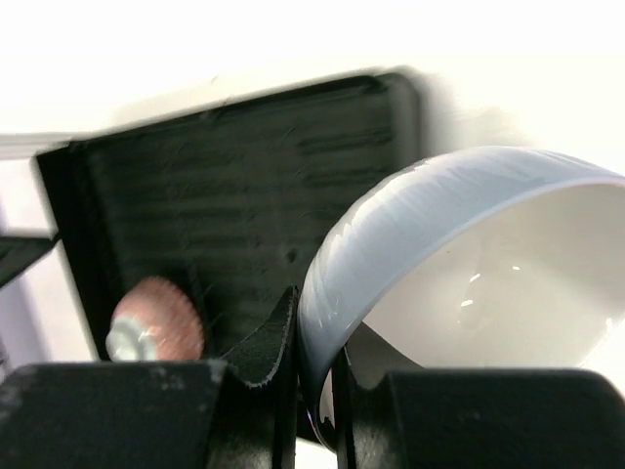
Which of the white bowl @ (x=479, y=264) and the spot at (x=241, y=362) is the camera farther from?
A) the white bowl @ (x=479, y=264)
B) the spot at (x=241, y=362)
A) the white bowl @ (x=479, y=264)

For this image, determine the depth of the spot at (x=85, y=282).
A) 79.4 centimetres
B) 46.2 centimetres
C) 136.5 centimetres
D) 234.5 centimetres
B) 46.2 centimetres

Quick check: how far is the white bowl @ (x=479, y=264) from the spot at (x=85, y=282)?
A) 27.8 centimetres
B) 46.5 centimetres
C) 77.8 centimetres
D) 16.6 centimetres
B) 46.5 centimetres

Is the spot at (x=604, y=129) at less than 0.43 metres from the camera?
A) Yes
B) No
A) Yes

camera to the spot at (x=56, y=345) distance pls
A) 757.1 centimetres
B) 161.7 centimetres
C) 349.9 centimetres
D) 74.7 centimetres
D) 74.7 centimetres

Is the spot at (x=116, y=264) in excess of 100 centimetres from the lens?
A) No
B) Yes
A) No

